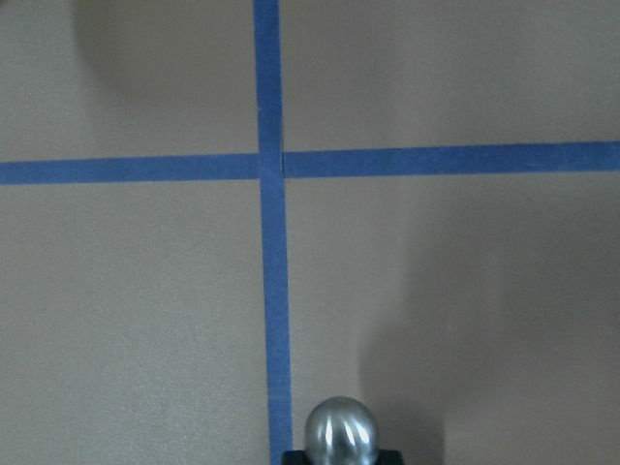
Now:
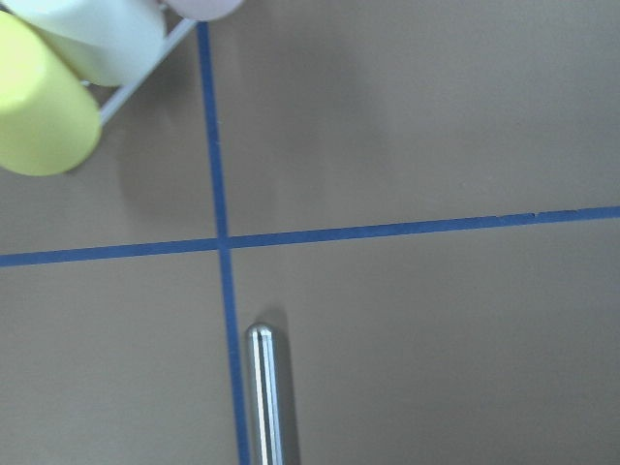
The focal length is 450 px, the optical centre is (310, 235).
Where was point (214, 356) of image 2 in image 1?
[242, 397]
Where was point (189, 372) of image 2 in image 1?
[194, 420]
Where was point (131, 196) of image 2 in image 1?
[90, 55]
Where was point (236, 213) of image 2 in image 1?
[304, 99]
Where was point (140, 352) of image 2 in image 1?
[108, 368]
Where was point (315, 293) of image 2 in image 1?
[470, 294]
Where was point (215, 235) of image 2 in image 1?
[256, 148]
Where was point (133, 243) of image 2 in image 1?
[94, 156]
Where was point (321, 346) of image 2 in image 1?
[471, 411]
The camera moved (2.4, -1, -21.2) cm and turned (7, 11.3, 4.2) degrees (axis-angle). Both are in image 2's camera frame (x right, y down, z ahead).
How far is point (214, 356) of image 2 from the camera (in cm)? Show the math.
In image 1: (242, 397)
Lens distortion: small
Without the rotation = (242, 397) rotated by (-7, -11.3, -4.2) degrees = (156, 481)
Parallax in y = 481 − 356 = 125 px
Pixels from centre = 481 − 235 = 246 px
Depth = (focal length × move down − pixels from centre × move ahead) ÷ parallax = (450 × (-1) − 246 × (-21.2)) ÷ 125 = (-450 − (-5215.2)) ÷ 125 = 4765.2 ÷ 125 = 38.1 cm
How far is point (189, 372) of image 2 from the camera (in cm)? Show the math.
In image 1: (194, 420)
Lens distortion: small
Without the rotation = (194, 420) rotated by (-7, -11.3, -4.2) degrees = (100, 518)
Parallax in y = 518 − 372 = 146 px
Pixels from centre = 518 − 235 = 283 px
Depth = (focal length × move down − pixels from centre × move ahead) ÷ parallax = (450 × (-1) − 283 × (-21.2)) ÷ 146 = (-450 − (-5999.6)) ÷ 146 = 5549.6 ÷ 146 = 38.0 cm
